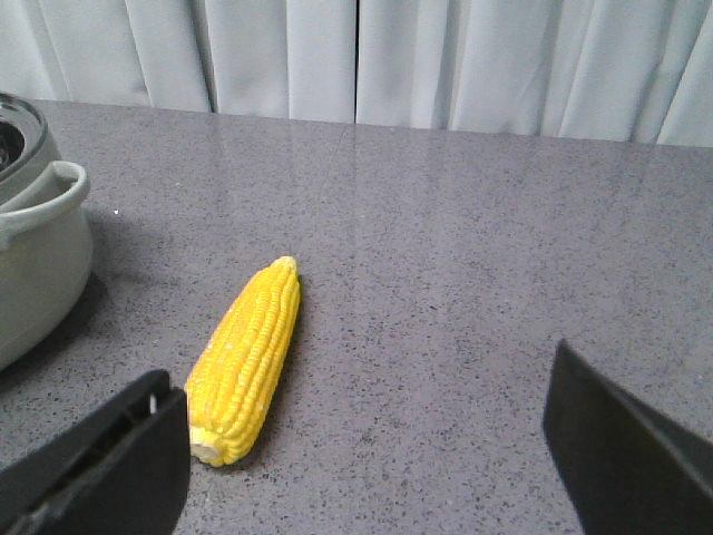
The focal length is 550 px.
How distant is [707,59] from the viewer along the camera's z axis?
632mm

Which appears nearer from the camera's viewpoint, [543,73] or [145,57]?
[543,73]

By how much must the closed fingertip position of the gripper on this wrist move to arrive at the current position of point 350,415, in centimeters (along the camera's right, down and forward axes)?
(-0.5, 7.2, 24.1)

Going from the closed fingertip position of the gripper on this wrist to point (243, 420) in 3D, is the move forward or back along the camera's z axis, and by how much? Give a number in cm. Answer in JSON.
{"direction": "forward", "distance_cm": 19.0}

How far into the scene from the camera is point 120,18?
0.702 meters

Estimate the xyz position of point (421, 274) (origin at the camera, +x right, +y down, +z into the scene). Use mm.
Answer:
(60, 17, 478)

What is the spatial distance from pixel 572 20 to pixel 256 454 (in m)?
0.580

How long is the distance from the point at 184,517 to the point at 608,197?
509 mm

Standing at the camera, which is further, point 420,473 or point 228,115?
point 228,115

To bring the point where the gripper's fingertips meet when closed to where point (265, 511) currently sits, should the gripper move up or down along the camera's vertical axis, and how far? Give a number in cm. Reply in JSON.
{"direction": "down", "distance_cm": 10.9}

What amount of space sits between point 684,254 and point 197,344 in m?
0.437

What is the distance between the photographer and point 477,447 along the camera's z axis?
33.9cm

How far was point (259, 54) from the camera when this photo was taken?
2.347 feet

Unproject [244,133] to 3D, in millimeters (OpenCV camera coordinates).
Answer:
(-140, -157, 711)

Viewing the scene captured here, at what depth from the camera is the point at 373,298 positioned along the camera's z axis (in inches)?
17.74

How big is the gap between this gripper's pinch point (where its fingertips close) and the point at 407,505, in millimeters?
222

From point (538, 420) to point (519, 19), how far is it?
1.554 ft

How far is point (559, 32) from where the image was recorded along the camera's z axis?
0.645 meters

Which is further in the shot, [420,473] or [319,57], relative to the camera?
[319,57]

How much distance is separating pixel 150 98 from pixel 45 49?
14.8cm

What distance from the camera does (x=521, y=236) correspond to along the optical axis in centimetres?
52.9

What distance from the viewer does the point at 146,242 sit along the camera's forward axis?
0.509 meters

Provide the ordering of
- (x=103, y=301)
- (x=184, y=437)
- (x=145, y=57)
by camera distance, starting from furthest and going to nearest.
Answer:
1. (x=145, y=57)
2. (x=103, y=301)
3. (x=184, y=437)

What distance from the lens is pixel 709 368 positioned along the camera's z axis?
15.55 inches

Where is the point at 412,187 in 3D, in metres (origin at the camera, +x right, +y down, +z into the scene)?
(0.066, -0.074, 0.602)

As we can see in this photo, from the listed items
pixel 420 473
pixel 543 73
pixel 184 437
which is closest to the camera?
pixel 184 437

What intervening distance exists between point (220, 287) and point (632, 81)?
21.29 inches
